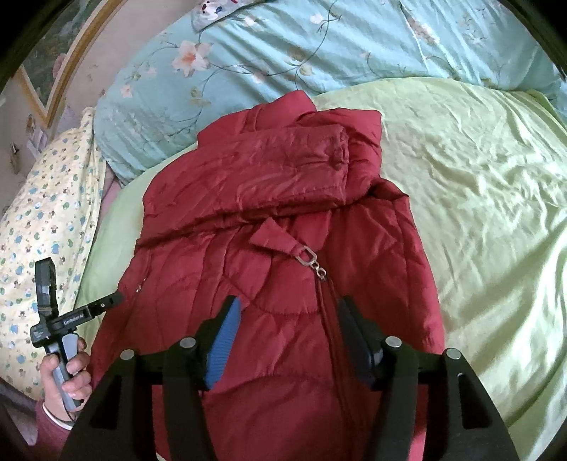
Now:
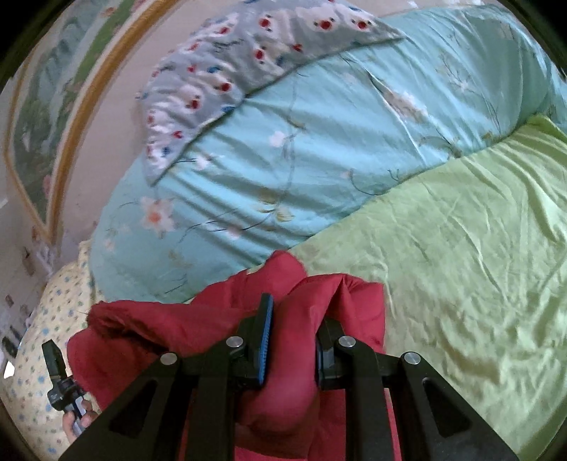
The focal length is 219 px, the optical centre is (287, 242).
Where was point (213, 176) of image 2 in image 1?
[255, 31]
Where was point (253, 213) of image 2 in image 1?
[281, 62]
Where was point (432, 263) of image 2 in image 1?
[421, 118]
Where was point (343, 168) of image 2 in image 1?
[363, 50]
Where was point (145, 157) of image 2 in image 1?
[196, 12]
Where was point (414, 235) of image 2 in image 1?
[409, 103]
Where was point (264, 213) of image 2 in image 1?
[290, 65]
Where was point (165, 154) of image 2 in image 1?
[217, 11]
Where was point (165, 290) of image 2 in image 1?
[171, 133]
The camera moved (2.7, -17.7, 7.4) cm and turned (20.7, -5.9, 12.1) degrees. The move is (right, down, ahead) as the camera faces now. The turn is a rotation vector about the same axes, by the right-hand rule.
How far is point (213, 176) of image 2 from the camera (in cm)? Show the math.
Same point in image 1: (255, 31)
Lens distortion: too large to triangulate
Depth by eye ≈ 37.4 cm
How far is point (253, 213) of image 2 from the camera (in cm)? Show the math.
Same point in image 1: (281, 62)
Lens distortion: too large to triangulate
Depth by eye ≈ 39.9 cm
